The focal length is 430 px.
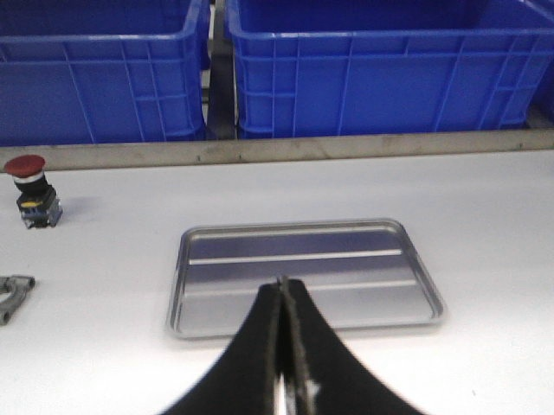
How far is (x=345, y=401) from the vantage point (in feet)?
0.21

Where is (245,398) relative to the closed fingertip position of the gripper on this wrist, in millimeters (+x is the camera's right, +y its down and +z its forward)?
(-7, -1, -51)

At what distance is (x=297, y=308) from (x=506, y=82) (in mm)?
581

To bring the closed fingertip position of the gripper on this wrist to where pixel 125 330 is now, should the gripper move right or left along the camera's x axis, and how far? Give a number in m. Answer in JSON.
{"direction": "left", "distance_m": 0.127}

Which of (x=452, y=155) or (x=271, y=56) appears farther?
(x=452, y=155)

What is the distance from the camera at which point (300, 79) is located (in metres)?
0.54

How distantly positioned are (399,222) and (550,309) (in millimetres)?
155

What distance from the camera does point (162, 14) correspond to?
764 millimetres

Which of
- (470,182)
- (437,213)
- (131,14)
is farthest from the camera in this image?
(131,14)

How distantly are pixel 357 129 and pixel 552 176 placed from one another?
0.850 feet

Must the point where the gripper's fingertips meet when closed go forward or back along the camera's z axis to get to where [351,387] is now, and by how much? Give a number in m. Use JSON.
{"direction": "back", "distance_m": 0.049}

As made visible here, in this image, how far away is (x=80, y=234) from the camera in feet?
1.53

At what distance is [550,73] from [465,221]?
324 mm

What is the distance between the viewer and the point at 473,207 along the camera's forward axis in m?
0.51

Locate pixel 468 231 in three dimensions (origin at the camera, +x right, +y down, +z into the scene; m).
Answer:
(0.213, 0.037, 0.470)

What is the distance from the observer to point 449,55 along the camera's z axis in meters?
0.53

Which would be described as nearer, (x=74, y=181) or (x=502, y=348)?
(x=502, y=348)

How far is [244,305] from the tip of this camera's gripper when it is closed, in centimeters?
27.1

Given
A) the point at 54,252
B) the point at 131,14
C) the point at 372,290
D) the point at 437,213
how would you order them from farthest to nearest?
the point at 131,14 > the point at 437,213 > the point at 54,252 > the point at 372,290

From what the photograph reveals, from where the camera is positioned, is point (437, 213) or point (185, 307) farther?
point (437, 213)

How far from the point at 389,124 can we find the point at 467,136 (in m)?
0.11

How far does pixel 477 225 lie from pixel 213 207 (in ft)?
0.99

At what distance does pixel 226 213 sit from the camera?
1.644 ft

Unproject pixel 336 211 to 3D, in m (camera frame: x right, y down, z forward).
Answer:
(0.073, 0.016, 0.503)

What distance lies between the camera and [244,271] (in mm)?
415

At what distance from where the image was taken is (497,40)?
20.49 inches

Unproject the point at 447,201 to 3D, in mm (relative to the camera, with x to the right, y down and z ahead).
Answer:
(209, 4, 519)
